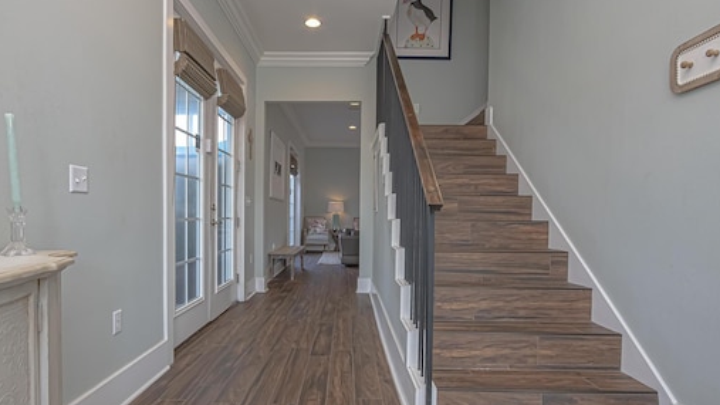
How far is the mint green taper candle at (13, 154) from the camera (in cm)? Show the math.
Endpoints: (9, 112), (17, 208)
Physical size ≈ 28.7 cm
Apparent size = √((17 − 9)² + (208 − 112)²) = 96 px
Focal length ≈ 400 px
Distance from the camera = focal length × physical size / apparent size = 400 × 28.7 / 96 = 119.6 cm
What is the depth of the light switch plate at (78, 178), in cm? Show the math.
Endpoints: (78, 165), (78, 193)
Physical size ≈ 11.9 cm
Apparent size = 193 − 165 = 28 px
Distance from the camera = focal length × physical size / apparent size = 400 × 11.9 / 28 = 170.0 cm
